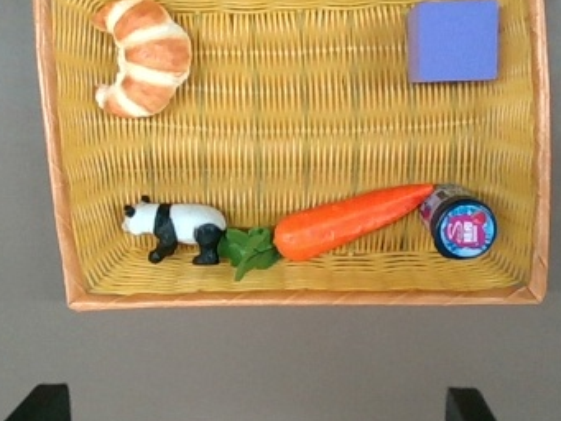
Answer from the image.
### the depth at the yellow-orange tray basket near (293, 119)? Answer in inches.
21.9 in

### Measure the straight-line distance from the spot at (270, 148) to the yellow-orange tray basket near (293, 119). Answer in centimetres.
3.3 cm

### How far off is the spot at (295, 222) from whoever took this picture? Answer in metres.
0.543 m

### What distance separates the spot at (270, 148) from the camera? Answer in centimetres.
56.2 cm

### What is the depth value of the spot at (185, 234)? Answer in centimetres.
54.5 cm

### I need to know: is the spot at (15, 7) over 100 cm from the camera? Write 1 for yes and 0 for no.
0

